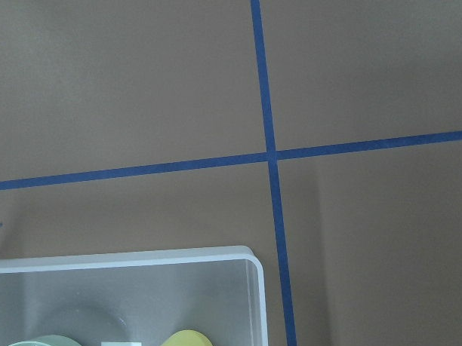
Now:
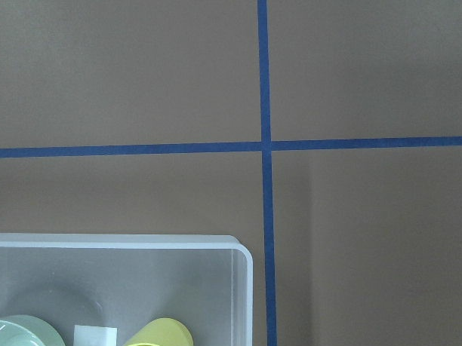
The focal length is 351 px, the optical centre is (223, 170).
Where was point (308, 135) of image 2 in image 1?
[311, 142]
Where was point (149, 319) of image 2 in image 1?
[171, 332]
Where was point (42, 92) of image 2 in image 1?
[57, 123]
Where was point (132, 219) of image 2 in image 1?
[148, 236]
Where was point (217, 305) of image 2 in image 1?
[235, 315]
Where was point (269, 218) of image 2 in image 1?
[280, 227]
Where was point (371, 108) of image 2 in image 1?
[372, 111]
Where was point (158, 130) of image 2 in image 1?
[167, 149]
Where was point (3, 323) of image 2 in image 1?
[34, 344]
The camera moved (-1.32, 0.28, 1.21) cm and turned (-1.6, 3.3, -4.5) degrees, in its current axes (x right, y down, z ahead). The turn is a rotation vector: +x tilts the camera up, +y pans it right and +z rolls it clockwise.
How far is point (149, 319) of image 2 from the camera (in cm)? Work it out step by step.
In image 1: (171, 332)
Lens distortion: small
Without the rotation = (171, 332) rotated by (1.6, -3.3, 4.5) degrees = (139, 317)
Parallax in x = 139 - 149 = -10 px
Pixels from centre = 139 - 223 = -84 px
Depth = (focal length · move right - pixels from centre · move ahead) / parallax = (351 · (-1.32) - (-84) · 1.21) / (-10) = (-463.32 - (-101.64)) / (-10) = -361.68 / (-10) = 36.2 cm
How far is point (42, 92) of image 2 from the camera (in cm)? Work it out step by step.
In image 1: (57, 123)
Lens distortion: small
Without the rotation = (57, 123) rotated by (1.6, -3.3, 4.5) degrees = (35, 97)
Parallax in x = 35 - 42 = -7 px, too small to triangulate
Depth ≈ 37.8 cm
